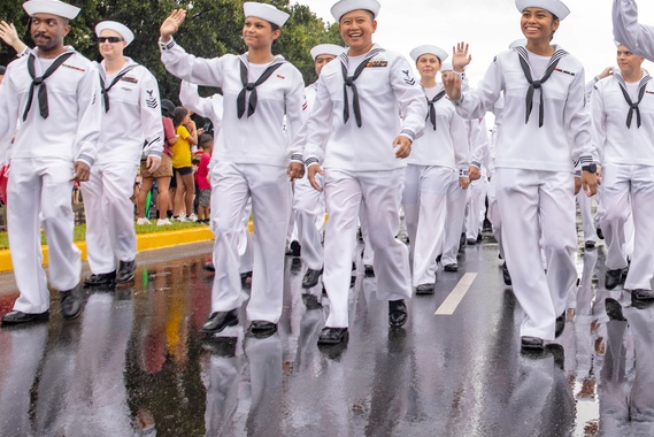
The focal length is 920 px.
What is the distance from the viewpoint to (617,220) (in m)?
8.48

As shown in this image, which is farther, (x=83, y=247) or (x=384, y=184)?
(x=83, y=247)

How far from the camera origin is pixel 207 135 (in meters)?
16.4

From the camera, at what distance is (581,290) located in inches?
331

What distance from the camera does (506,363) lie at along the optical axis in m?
5.22

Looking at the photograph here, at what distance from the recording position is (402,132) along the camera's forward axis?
19.7ft

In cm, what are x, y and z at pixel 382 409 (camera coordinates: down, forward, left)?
(87, 427, -26)

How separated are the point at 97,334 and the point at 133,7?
2218 cm

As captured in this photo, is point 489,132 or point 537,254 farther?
point 489,132

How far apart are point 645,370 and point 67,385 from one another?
9.90ft

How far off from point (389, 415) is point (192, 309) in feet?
11.2

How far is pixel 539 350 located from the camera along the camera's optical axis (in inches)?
218

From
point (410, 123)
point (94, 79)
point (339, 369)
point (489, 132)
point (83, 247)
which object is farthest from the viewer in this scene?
point (489, 132)

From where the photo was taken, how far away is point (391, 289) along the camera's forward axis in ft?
21.8

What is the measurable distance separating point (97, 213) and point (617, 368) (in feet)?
17.4

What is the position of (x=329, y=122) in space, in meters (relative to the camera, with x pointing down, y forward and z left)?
(-0.68, 6.52, -0.02)

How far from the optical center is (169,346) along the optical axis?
5.81m

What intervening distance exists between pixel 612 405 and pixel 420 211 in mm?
5003

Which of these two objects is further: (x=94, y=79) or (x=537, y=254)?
(x=94, y=79)

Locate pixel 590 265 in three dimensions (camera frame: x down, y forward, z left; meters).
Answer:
(0.55, 10.59, -3.08)

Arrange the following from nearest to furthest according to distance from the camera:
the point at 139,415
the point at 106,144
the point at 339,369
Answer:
1. the point at 139,415
2. the point at 339,369
3. the point at 106,144

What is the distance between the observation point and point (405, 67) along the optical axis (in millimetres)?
6449

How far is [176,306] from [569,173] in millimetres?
3343
